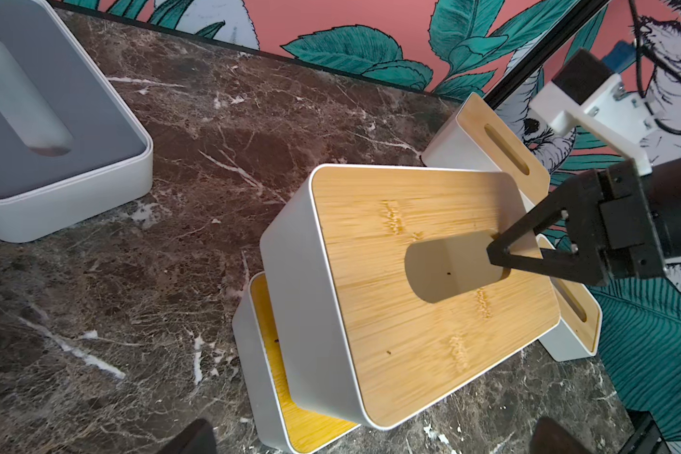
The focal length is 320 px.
[request] is the bottom box @ 292,429 down or up from the bamboo-lidded tissue box @ 398,312 in the frame
[reply] down
[request] If the robot picked up the bamboo-lidded tissue box @ 398,312, would it need to carry it left or right to reach the bottom box @ 292,429?
[reply] left
[request] If the gripper travels 3.9 centimeters the way it's pointing, do its fingertips pass the point level with the bamboo-lidded tissue box @ 398,312? (Y/N)
[reply] N.
[request] Does pushing the gripper 4 centimeters ahead make its fingertips overshoot the bottom box @ 292,429? (Y/N)
[reply] N.
